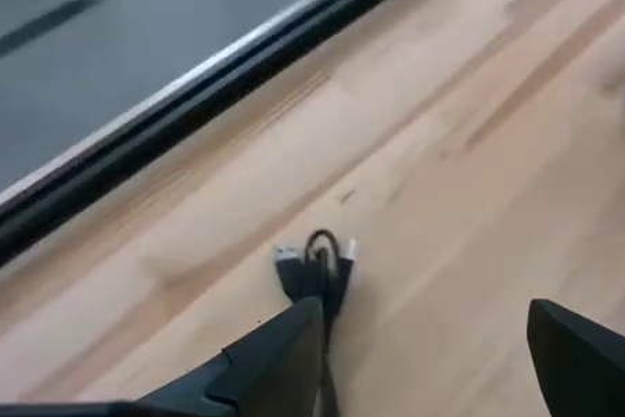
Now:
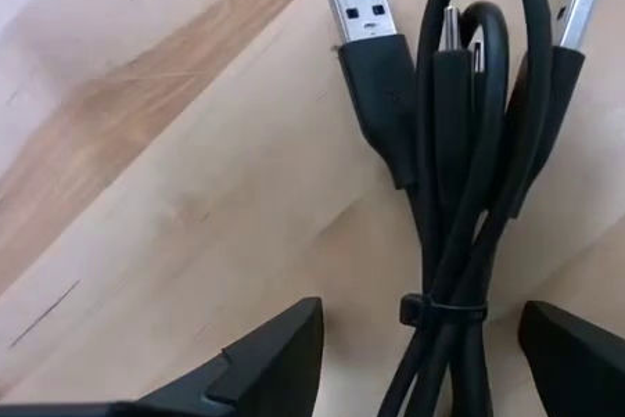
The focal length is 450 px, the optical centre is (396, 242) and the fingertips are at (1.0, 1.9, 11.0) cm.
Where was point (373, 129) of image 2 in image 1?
[287, 289]
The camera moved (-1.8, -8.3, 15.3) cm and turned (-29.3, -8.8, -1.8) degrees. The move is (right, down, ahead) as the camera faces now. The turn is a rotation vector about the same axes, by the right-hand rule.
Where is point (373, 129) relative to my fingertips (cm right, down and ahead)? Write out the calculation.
Same point in image 1: (287, 289)
Lens distortion: small
Without the rotation = (287, 289) rotated by (29.3, 8.8, 1.8) degrees = (356, 47)
Parallax in y = 47 - 129 = -82 px
Pixels from centre = 47 - 242 = -195 px
Depth = (focal length · move down - pixels from centre · move ahead) / parallax = (450 · (-8.3) - (-195) · 15.3) / (-82) = (-3735 - (-2983.5)) / (-82) = -751.5 / (-82) = 9.2 cm
Right of the camera = (x - centre x) · depth / focal length = (373 - 396) · 9.2 / 450 = -0.5 cm
Down from the camera = (y - centre y) · depth / focal length = (129 - 242) · 9.2 / 450 = -2.3 cm
From the fingertips = (right, down, depth) - fingertips = (-0.5, -2.3, 9.2) - (1.0, 1.9, 11.0) = (-1.5, -4.2, -1.8) cm
Would closing now pinch that exact spot? no
